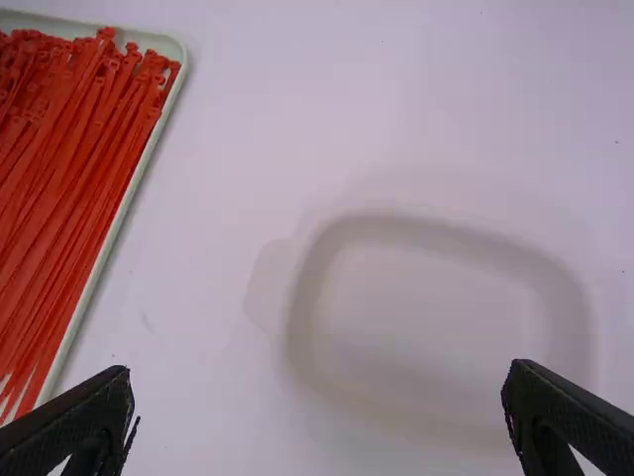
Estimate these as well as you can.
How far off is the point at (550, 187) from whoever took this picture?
29.9 cm
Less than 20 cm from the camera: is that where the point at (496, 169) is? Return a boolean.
false
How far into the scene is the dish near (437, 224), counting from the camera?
29.4 cm
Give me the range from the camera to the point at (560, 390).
7.5 cm
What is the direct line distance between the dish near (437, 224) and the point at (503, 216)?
5.1 cm
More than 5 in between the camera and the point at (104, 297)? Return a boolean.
true
